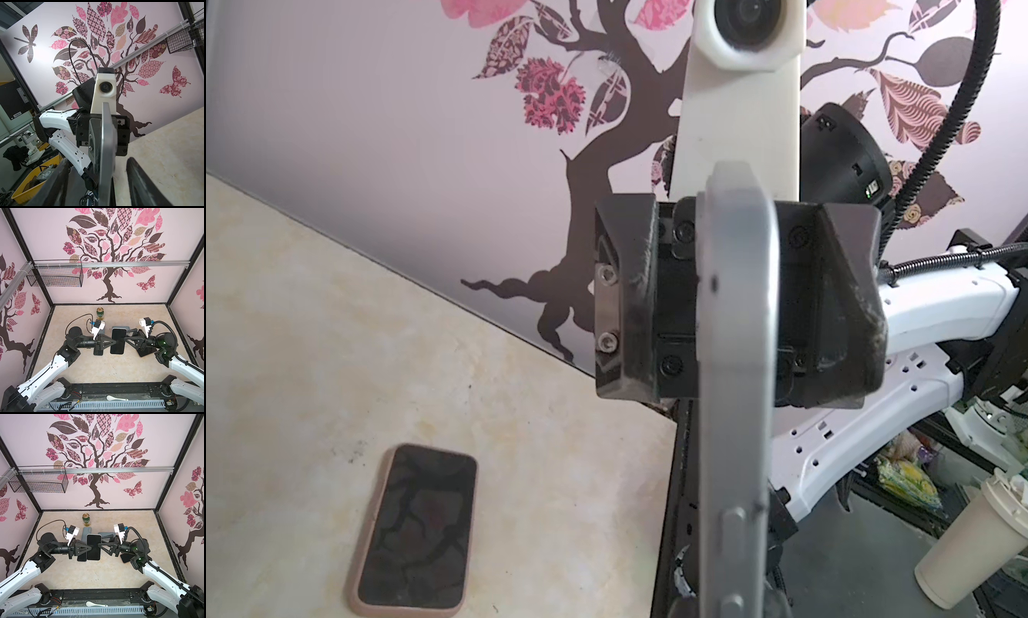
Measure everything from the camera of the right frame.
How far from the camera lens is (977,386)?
396 mm

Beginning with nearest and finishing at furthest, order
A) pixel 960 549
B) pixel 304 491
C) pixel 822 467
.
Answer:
pixel 822 467 → pixel 304 491 → pixel 960 549

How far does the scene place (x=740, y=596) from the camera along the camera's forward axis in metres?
0.061

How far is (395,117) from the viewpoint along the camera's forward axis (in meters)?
0.735

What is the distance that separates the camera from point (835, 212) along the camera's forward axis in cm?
15.3

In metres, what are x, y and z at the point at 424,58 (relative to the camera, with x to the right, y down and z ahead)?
(-0.222, -0.281, 0.702)

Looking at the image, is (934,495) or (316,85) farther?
(934,495)

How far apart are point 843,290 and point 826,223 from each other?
1.21 inches

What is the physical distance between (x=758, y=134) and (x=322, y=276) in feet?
2.040

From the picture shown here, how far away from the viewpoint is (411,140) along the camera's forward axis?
29.20 inches

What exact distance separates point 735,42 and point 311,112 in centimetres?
73.8

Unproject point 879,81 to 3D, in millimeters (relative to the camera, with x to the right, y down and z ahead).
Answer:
(323, -261, 592)

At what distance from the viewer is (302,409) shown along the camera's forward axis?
0.513 metres

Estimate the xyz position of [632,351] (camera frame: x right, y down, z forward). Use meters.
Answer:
(0.004, 0.008, 0.112)

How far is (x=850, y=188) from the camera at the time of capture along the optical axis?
0.773ft

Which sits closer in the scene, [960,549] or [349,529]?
[349,529]

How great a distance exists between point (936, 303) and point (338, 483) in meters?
0.486

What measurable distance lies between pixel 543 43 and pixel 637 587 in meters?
0.581

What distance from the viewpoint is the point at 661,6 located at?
2.034 ft

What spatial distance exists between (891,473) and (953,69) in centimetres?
61.6

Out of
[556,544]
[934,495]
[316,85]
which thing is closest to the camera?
[556,544]

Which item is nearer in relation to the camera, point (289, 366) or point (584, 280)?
point (289, 366)

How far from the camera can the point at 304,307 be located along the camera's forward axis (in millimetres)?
615
